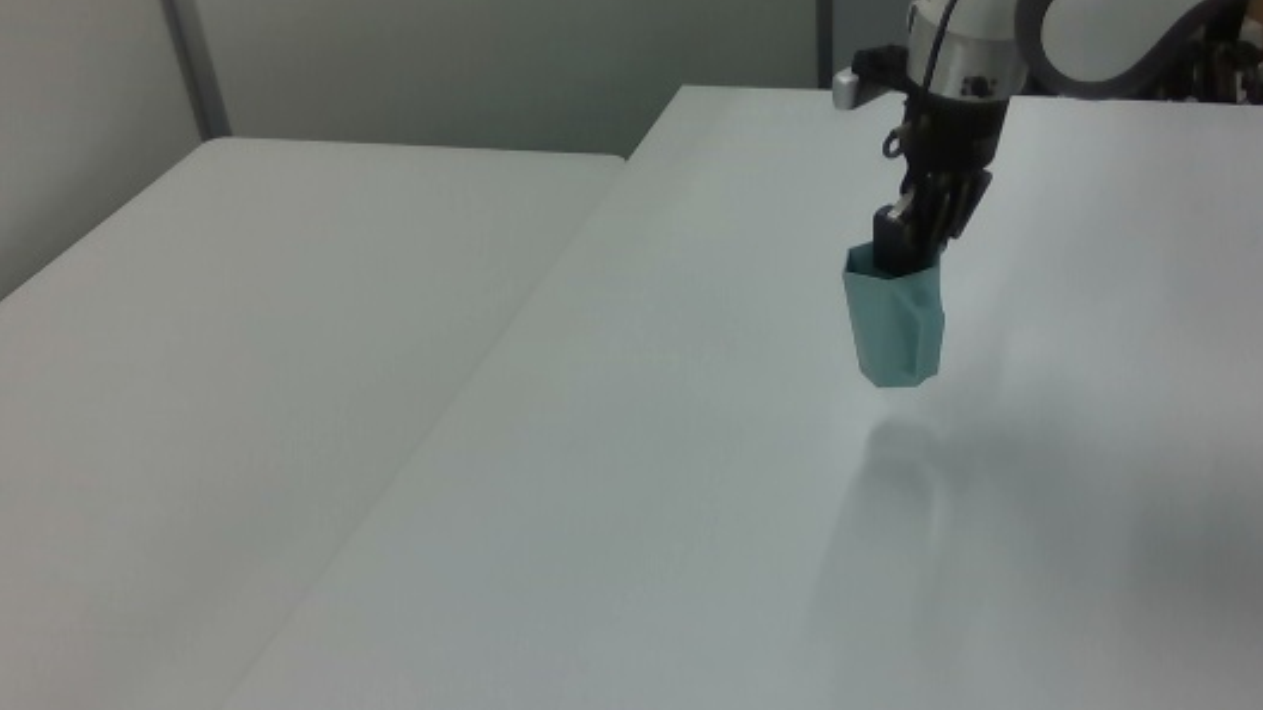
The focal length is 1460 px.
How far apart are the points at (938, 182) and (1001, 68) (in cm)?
10.8
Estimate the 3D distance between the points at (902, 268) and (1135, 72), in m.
0.29
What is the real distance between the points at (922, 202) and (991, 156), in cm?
6.1
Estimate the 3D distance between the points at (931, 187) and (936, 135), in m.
0.05
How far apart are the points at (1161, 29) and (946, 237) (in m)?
0.30
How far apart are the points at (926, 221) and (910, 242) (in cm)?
3.4
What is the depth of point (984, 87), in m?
1.05
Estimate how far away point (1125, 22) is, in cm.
90.0
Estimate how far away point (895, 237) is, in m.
1.14
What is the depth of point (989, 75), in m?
1.04
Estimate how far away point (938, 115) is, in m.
1.08
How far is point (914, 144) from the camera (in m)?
1.10
